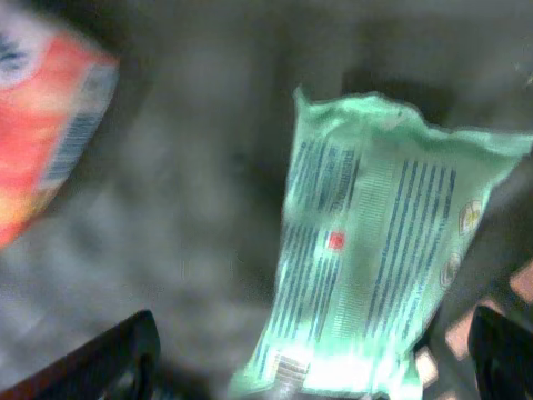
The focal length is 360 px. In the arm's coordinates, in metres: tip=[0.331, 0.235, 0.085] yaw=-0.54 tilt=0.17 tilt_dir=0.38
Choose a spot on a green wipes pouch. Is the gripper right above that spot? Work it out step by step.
Green wipes pouch: at (393, 179)
Where the gripper would land: (299, 230)
Offset right in the picture ≈ 0.033 m
Offset up in the picture ≈ 0.028 m
Picture right, in the arm's axes = (cos(yaw), sin(yaw)) = (cos(-0.54), sin(-0.54)) = (0.858, -0.514)
Picture up, in the arm's axes = (-sin(yaw), cos(yaw)) = (0.514, 0.858)
Move = offset right * picture right + offset up * picture up = 0.033 * (0.858, -0.514) + 0.028 * (0.514, 0.858) = (0.043, 0.007) m
Target = tip + move = (0.331, 0.235) + (0.043, 0.007) = (0.374, 0.242) m
Length of the move = sqrt(0.043^2 + 0.007^2) = 0.044 m
Lined up (within 0.02 m)? 0.044 >= 0.02, so no
